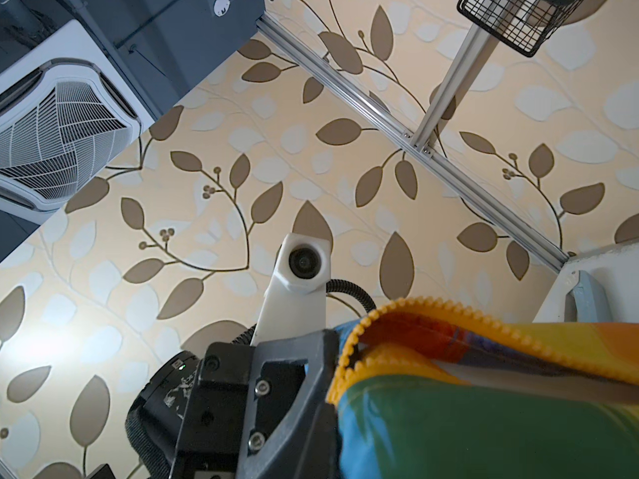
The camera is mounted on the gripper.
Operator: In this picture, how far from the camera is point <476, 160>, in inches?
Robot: 28.3 in.
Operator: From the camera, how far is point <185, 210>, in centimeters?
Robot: Looks like 78.3 cm.
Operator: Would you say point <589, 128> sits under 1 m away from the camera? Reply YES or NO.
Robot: YES
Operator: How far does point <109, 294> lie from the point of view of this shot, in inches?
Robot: Roughly 29.0 in.
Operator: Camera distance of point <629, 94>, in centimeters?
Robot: About 41.9 cm from the camera.
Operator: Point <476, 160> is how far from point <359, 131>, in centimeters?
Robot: 28.9 cm or so.
